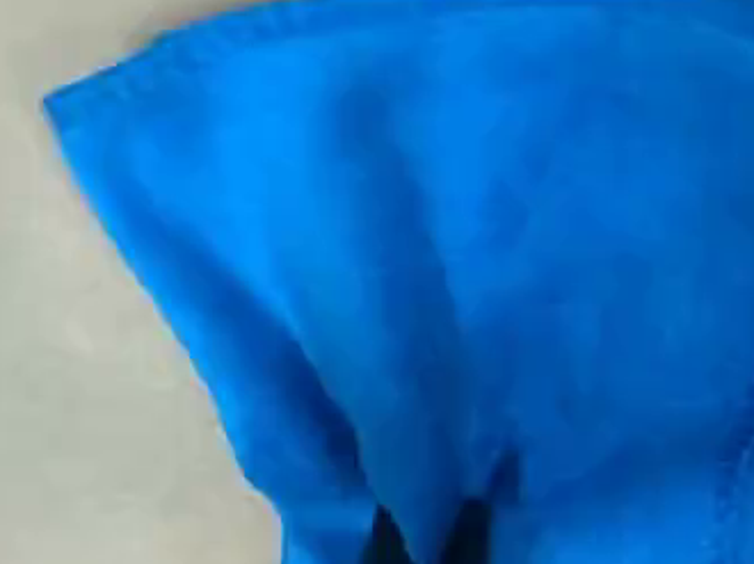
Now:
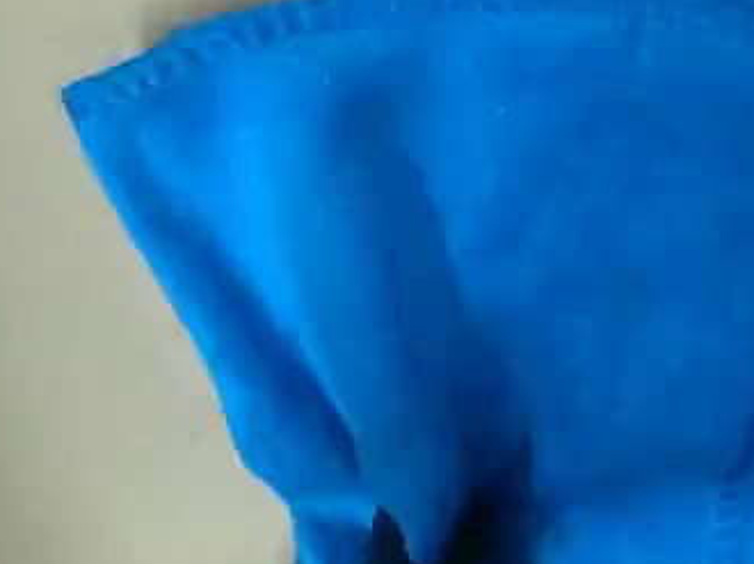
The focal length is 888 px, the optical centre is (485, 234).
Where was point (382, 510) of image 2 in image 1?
moved
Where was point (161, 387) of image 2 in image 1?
out of view
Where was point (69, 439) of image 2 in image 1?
out of view
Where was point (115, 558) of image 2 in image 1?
out of view
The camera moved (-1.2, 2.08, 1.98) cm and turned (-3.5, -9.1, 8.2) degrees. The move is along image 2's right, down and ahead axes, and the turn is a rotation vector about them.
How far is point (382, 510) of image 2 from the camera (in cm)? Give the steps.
In image 1: it moved, so can't triangulate
Depth by eye ≈ 14.7 cm
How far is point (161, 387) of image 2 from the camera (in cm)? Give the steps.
In image 1: out of view, so can't triangulate
Depth by eye ≈ 17.1 cm
